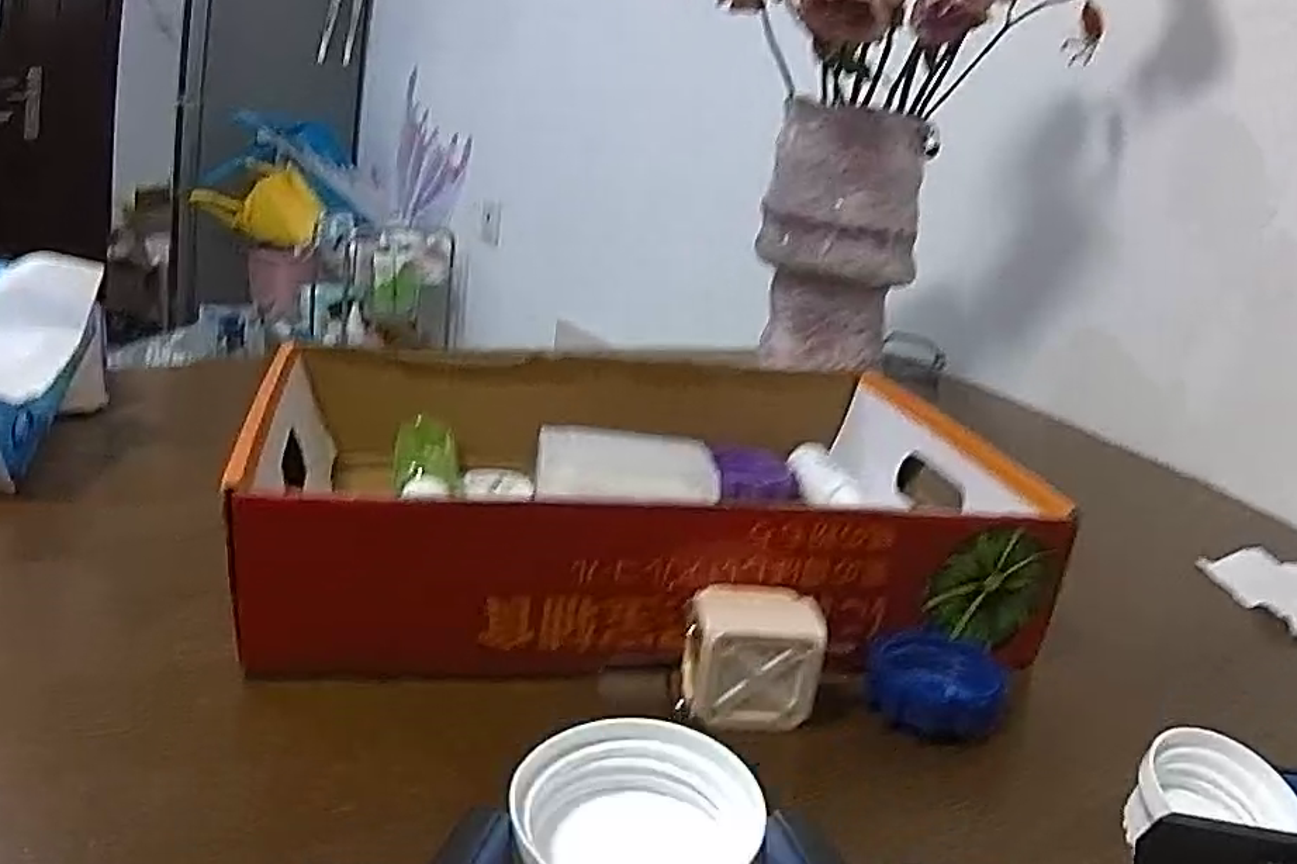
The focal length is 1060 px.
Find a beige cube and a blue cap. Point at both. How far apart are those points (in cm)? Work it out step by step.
Beige cube: at (753, 643), depth: about 34.9 cm
Blue cap: at (931, 688), depth: about 36.4 cm
Difference in the image plane: about 6.8 cm
Depth difference = 36.4 - 34.9 = 1.5 cm
Total distance = sqrt(difference in the image plane^2 + depth difference^2) = sqrt(6.8^2 + 1.5^2) = 7.0 cm
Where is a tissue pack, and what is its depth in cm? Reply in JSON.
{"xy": [2, 345], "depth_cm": 46.9}
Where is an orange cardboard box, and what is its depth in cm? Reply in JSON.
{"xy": [353, 580], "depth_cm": 34.2}
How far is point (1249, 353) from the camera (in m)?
0.713
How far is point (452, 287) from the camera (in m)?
2.268
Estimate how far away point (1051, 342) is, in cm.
89.3
